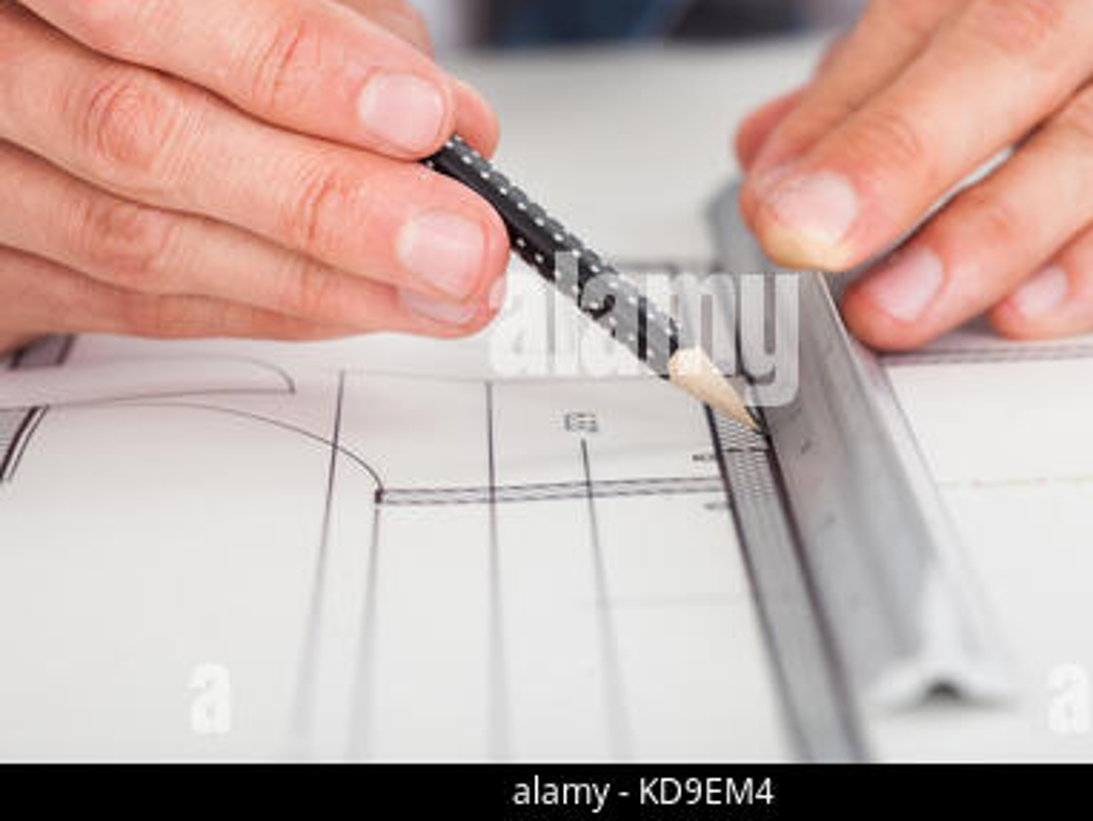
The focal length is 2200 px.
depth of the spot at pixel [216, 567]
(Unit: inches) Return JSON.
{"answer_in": 13.3}
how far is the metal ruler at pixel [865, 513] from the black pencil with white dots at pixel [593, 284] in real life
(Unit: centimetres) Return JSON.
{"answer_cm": 6.8}
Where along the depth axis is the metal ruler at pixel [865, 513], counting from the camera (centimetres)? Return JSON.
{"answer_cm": 33.0}
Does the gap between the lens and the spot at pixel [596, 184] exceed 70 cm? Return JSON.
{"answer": false}
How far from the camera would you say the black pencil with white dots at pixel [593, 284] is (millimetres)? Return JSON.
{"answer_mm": 370}
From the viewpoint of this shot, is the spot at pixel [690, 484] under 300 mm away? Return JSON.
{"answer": false}
